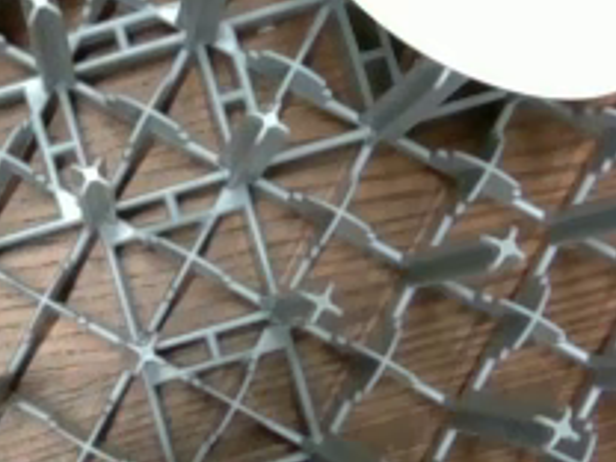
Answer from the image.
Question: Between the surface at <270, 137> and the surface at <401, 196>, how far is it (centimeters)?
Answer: About 10.2 centimetres.

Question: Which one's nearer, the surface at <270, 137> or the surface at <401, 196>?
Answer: The surface at <270, 137>.

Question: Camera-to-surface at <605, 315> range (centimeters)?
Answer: About 38.6 centimetres.

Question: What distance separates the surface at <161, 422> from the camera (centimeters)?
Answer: About 34.4 centimetres.

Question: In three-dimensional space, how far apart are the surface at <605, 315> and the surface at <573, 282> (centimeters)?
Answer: About 1.7 centimetres.

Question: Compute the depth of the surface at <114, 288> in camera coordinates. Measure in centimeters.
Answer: About 35.1 centimetres.

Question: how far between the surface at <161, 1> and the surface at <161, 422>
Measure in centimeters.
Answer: About 15.6 centimetres.

